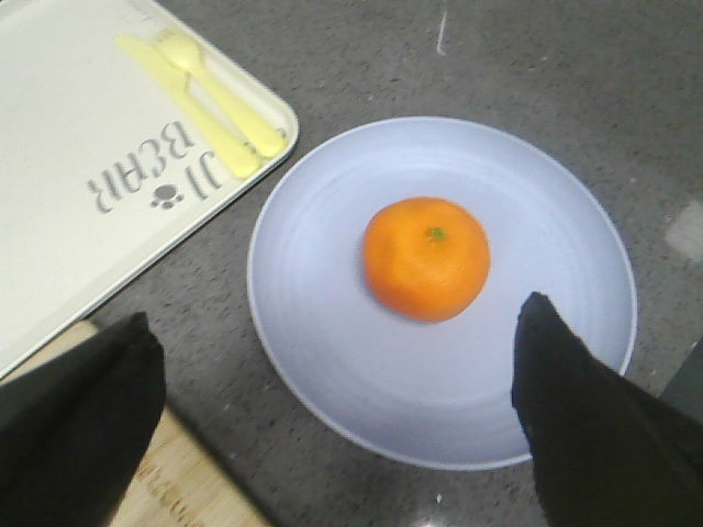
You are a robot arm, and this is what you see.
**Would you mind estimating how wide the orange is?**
0.070 m

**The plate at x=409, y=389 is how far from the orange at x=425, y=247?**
0.084 m

